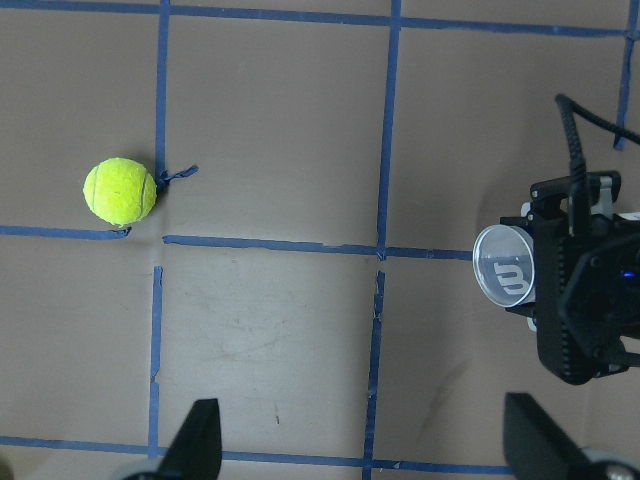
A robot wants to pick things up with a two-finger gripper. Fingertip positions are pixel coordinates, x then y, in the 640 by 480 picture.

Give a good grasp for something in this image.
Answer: [[125, 148], [125, 234]]

